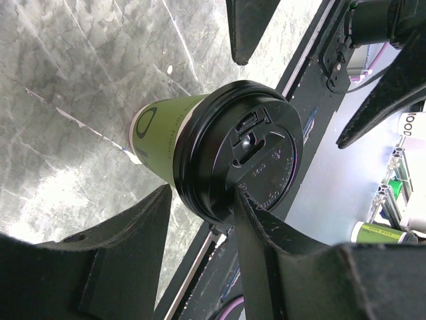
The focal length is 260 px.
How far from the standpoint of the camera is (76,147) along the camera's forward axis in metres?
0.203

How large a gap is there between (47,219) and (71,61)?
121 mm

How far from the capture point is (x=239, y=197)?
4.97 inches

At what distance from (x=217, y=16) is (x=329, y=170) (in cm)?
35.1

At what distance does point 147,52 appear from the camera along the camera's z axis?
0.224 metres

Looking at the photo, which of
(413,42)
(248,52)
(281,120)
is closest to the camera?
(413,42)

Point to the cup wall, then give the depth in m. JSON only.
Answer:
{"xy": [163, 140], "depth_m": 0.164}

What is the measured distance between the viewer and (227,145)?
13.0 cm

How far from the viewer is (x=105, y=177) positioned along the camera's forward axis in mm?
223

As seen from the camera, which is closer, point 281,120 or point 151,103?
point 281,120

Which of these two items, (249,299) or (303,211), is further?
(303,211)

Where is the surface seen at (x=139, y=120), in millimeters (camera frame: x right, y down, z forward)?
(-59, -33, 211)

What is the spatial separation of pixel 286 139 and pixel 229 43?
0.170 meters

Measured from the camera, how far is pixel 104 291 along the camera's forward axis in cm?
6.2

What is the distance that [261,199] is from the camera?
16.1 centimetres

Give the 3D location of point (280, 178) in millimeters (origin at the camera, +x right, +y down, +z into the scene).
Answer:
(43, 11, 165)

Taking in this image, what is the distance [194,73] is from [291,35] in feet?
0.558

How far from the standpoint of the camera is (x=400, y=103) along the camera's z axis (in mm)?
111
